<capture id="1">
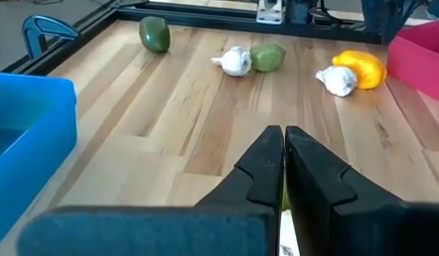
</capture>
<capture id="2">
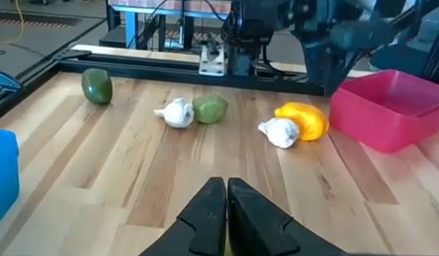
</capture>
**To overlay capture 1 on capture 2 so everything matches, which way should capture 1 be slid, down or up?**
down

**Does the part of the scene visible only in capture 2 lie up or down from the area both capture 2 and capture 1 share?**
up

